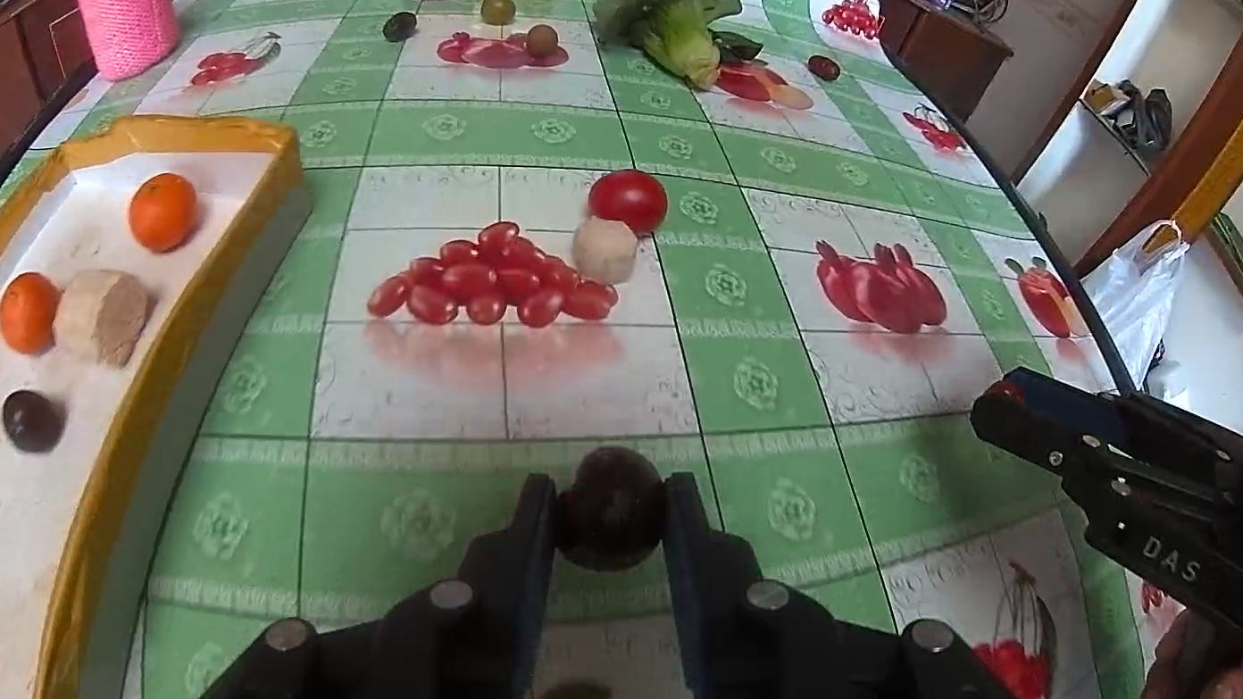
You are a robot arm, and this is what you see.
the pale tan chunk or the dark round fruit at (613, 506) farther away ... the pale tan chunk
the pale tan chunk width ... 26 mm
camera-to-dark red fruit at (822, 66) distance ... 400 mm
